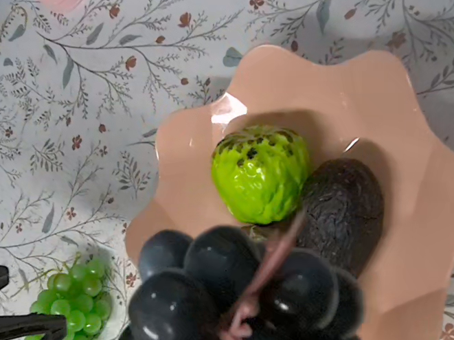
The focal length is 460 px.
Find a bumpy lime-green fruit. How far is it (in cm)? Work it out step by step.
Location: (260, 156)
Edge pixels: (211, 174), (308, 174)
Span in pixels = 308 - 211 = 97 px
Actual span ≈ 7.0 cm
Distance from the camera = focal length * actual span / span in pixels = 460 * 7.0 / 97 = 33.2 cm
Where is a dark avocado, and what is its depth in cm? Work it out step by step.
Location: (343, 205)
Edge pixels: (303, 190), (381, 232)
Span in pixels = sqrt((381 - 303)^2 + (232 - 190)^2) = 89 px
Actual span ≈ 5.9 cm
Distance from the camera = focal length * actual span / span in pixels = 460 * 5.9 / 89 = 30.5 cm
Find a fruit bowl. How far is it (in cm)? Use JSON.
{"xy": [347, 105], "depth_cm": 34.4}
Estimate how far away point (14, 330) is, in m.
0.270
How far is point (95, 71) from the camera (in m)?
0.544
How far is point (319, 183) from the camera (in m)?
0.320
